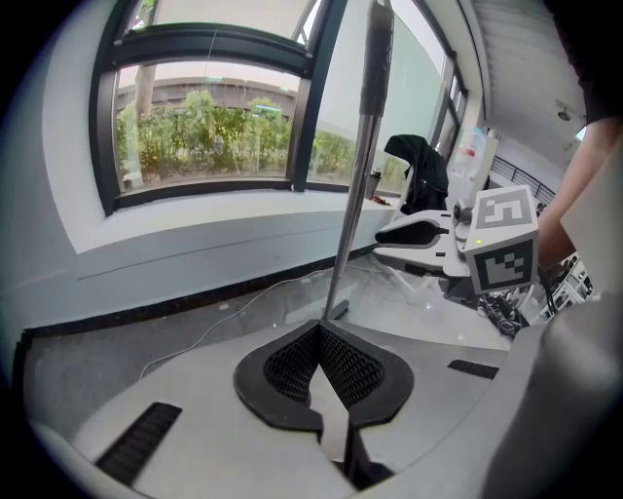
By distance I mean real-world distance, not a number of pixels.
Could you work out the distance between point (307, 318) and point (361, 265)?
536 millimeters

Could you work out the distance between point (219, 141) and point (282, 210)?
457 millimeters

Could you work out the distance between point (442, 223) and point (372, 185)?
938 millimeters

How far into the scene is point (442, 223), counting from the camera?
157 millimeters

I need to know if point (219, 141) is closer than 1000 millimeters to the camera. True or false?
true

